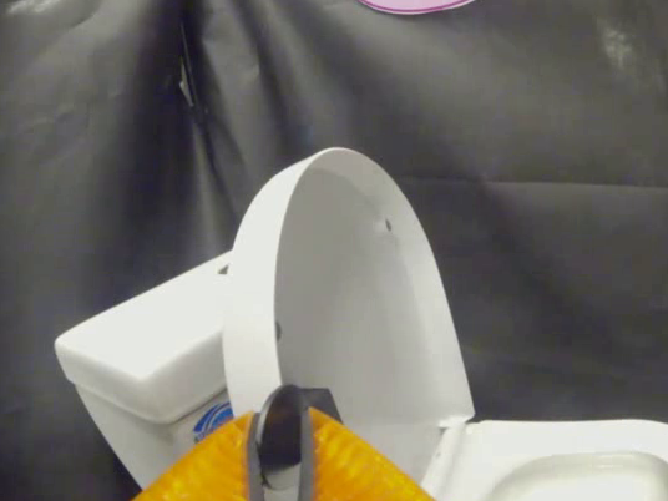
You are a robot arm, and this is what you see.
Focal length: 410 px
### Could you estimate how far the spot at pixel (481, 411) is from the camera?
30 in

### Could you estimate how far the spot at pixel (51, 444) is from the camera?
16 in

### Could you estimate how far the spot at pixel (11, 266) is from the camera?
16 in

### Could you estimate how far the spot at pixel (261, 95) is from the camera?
26 in

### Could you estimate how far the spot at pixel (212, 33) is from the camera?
24 in

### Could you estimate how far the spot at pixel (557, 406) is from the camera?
26 in

